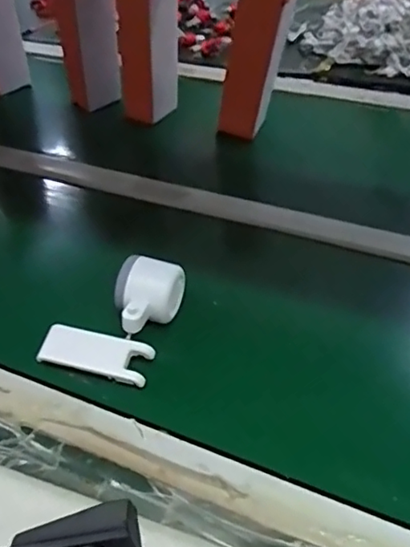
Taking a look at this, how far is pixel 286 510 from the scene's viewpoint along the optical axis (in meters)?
0.417

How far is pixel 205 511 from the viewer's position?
409 mm

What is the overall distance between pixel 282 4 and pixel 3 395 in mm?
553

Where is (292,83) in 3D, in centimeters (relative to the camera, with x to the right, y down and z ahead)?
(12.4, -28.2, 92.1)

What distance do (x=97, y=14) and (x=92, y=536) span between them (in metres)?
0.726

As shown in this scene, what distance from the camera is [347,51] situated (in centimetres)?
101.2

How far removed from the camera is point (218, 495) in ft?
1.377

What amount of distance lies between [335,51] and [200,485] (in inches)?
32.64

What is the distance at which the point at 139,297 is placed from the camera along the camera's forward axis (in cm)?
52.7

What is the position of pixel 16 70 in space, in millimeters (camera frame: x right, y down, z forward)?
(-310, -323, 914)

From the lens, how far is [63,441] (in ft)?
1.460

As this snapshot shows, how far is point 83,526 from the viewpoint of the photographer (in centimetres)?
29.7

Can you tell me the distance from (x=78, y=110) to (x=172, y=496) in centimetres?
68.6

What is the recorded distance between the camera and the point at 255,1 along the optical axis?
0.730 meters

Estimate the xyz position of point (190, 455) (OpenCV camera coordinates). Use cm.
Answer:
(-1.3, 14.9, 44.7)

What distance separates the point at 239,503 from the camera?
0.417 meters
